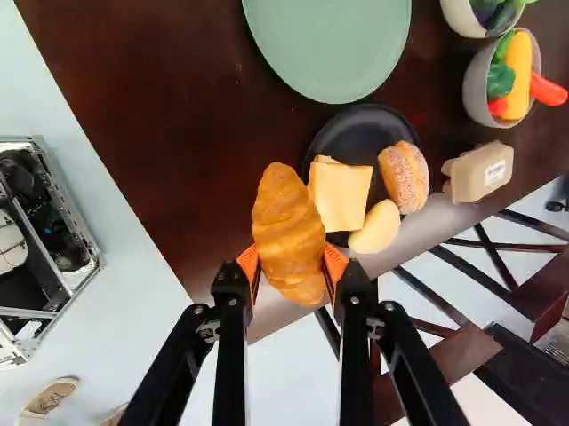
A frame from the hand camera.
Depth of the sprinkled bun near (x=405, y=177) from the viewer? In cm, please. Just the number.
35.3
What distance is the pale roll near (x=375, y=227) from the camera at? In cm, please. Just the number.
37.3
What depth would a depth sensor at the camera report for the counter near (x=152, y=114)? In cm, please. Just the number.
26.1
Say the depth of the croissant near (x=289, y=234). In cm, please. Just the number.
16.4
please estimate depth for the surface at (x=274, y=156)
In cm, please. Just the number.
32.8
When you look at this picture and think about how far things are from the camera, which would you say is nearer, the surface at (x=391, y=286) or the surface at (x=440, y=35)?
surface at (x=440, y=35)
